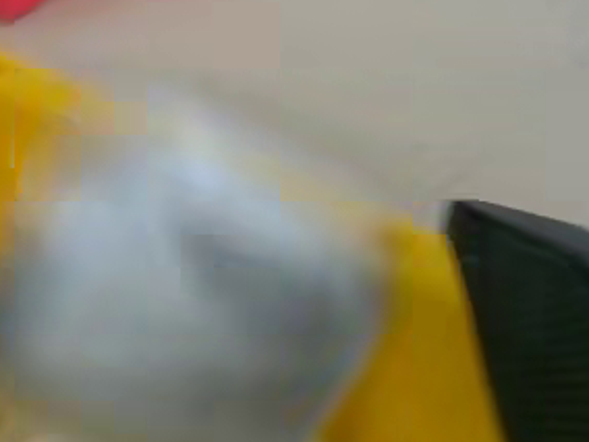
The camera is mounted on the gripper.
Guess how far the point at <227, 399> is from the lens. It's 3.8 inches away.
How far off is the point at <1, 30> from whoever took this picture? I'd estimate 14.4 inches.
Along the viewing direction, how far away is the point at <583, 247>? Looks like 3.3 inches.
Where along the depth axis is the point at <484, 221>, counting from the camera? I'd estimate 3.9 inches.
